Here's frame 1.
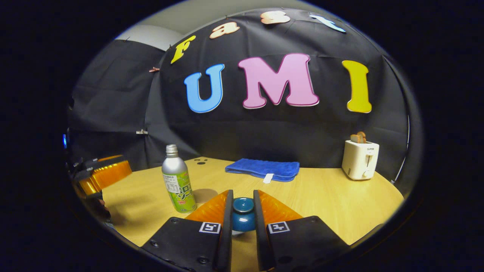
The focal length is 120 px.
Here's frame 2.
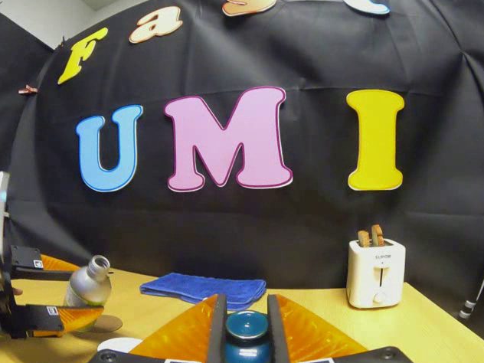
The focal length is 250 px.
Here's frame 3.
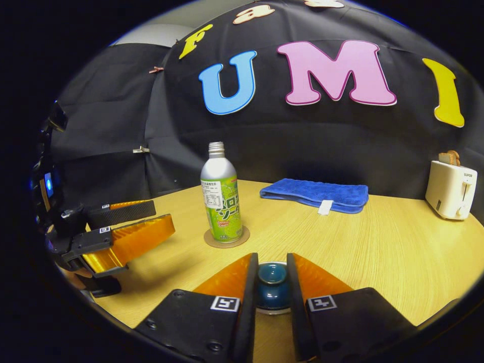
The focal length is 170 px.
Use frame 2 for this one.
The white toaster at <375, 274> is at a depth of 44.2 centimetres.
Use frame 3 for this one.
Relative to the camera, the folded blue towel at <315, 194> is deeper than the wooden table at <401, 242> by 32.8 centimetres.
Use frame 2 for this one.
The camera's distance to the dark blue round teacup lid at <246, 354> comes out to 8.3 centimetres.
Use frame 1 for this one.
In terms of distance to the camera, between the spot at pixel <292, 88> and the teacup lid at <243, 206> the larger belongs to the spot at pixel <292, 88>.
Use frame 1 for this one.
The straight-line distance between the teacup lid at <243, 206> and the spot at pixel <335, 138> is 59.8 centimetres.
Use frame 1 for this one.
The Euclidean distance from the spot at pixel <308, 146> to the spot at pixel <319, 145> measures 6.2 centimetres.
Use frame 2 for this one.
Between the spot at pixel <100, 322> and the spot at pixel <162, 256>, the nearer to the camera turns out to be the spot at pixel <100, 322>.
